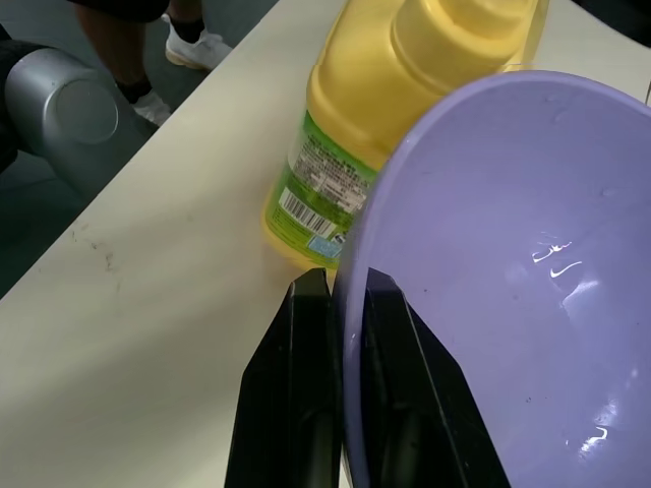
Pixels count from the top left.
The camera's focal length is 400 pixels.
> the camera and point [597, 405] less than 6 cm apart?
no
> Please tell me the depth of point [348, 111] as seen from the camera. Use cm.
about 13.6 cm
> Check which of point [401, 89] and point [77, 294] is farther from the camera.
point [77, 294]
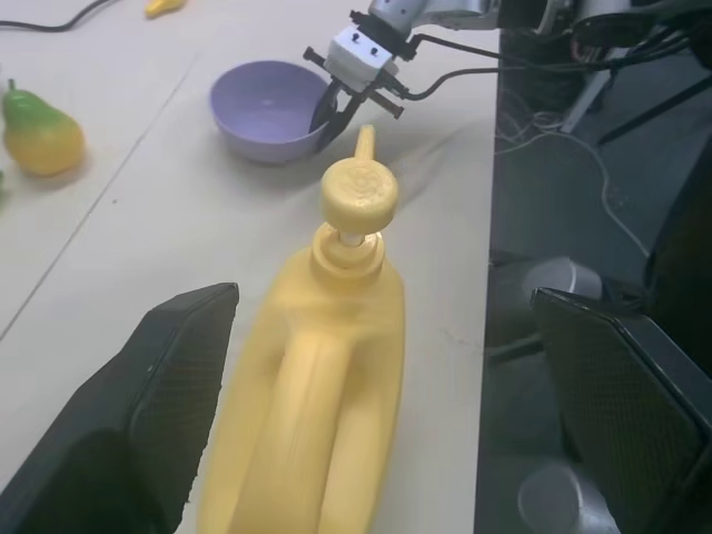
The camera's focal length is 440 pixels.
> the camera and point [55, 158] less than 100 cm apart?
yes
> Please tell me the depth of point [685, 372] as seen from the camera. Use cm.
about 6.3 cm
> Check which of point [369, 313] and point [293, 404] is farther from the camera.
point [369, 313]
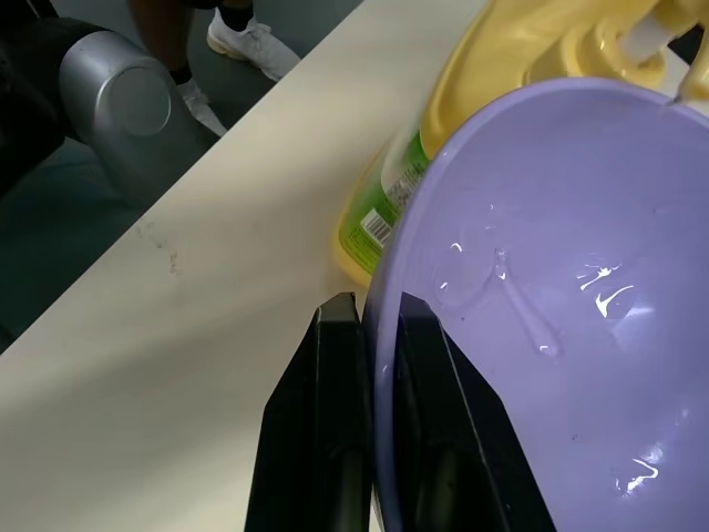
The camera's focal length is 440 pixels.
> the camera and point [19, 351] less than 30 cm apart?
yes
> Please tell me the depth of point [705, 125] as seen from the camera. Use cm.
about 11.1 cm
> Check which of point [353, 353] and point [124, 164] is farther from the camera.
point [124, 164]
